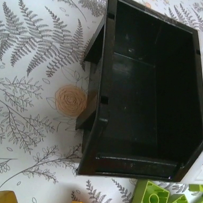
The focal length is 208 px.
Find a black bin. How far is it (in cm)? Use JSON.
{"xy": [98, 117], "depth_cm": 16.2}
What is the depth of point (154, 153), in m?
0.265
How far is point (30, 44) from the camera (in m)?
0.239
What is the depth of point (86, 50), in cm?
25.4
